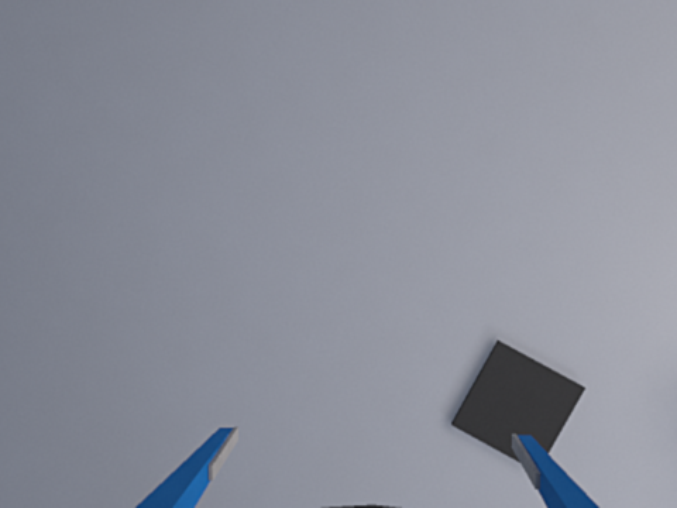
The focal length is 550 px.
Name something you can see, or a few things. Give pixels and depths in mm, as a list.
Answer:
- tile (516, 401): 439 mm

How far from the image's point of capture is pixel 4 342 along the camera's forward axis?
1.618ft

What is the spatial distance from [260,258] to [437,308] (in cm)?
15.4

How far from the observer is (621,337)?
0.434 m

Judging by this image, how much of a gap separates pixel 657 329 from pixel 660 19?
249mm

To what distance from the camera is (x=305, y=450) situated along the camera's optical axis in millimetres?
466

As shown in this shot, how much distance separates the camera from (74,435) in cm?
48.9

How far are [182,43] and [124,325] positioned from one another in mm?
242

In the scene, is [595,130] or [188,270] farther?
[188,270]

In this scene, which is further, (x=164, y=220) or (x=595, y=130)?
(x=164, y=220)

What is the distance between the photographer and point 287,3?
1.497ft

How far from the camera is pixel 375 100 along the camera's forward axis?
17.74 inches

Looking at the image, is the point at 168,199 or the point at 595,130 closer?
the point at 595,130

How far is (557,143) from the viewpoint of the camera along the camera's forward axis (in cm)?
43.5

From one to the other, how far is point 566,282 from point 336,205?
0.653ft

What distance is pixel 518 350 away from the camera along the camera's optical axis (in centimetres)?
44.4

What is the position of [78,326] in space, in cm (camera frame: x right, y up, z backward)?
(-22.1, -6.2, -48.5)

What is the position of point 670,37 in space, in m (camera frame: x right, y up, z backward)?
(0.265, 0.173, -0.422)
